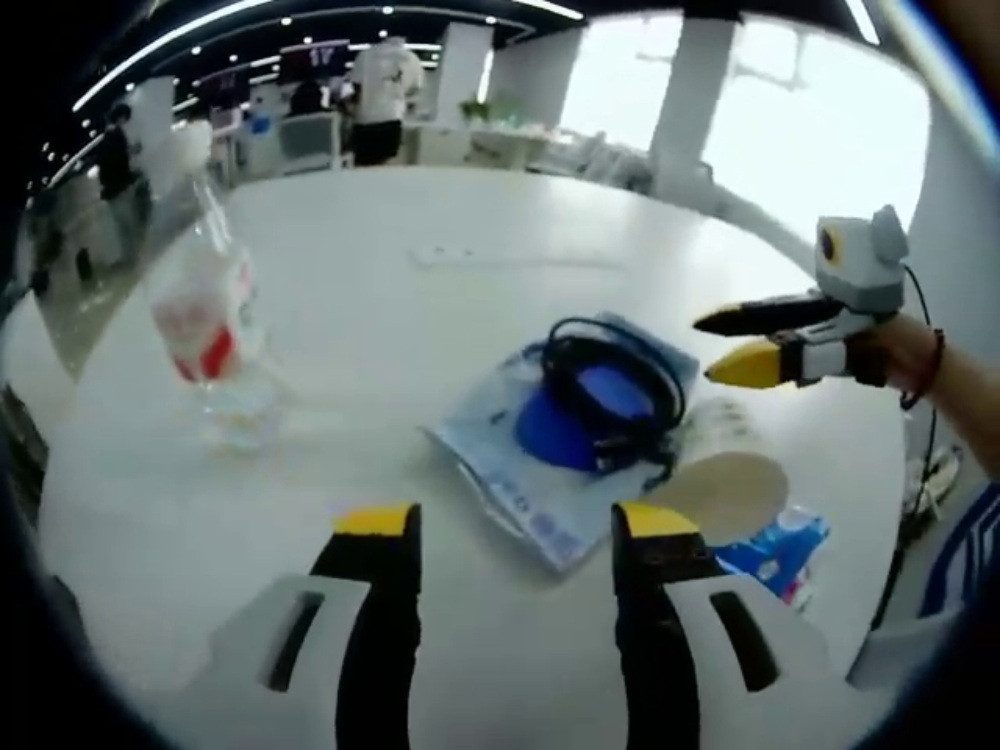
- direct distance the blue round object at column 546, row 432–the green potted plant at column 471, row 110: 356.2 cm.
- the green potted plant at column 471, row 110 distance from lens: 257.0 cm.
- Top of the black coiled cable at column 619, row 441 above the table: 2.9 cm.
